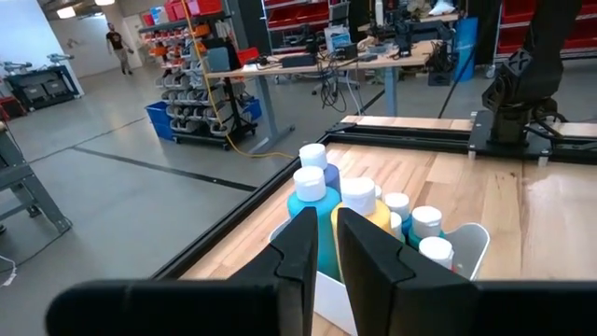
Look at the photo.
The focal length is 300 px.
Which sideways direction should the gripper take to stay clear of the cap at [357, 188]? left
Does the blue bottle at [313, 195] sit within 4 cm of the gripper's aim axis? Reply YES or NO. NO
